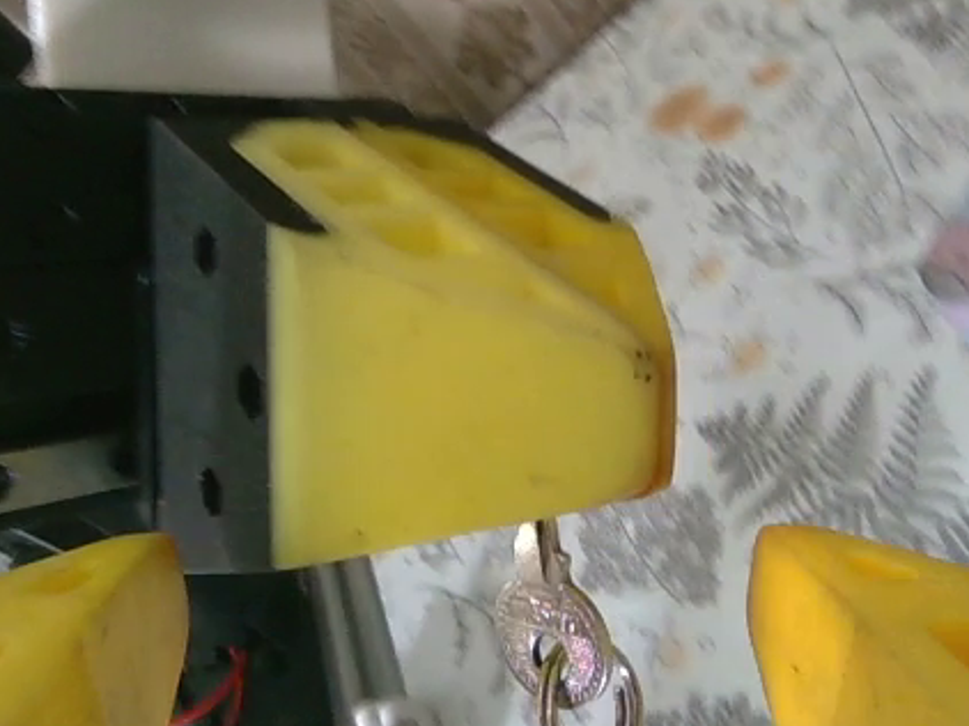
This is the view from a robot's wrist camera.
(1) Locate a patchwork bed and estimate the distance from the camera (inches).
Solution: The camera can't see the patchwork bed from here.
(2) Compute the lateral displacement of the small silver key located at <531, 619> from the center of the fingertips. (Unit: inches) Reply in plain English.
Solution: The TCP must translate sideways to align with the small silver key located at <531, 619>, by 0.3 in right.
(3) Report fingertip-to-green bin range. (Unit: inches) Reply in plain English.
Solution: I don't see the green bin anywhere in the frame.
